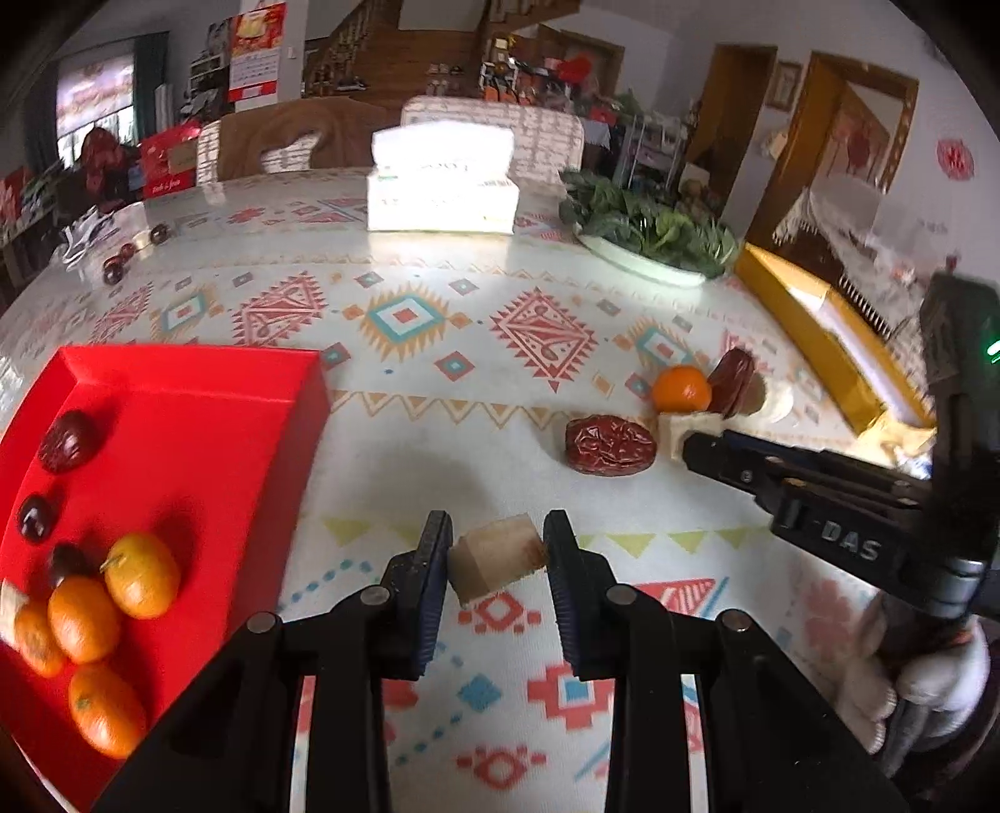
Provide the 3D position vector of the wrinkled red date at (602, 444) in the camera's frame, axes x right, y up, z forward, in centimetres. Answer: (4.5, -1.0, 16.3)
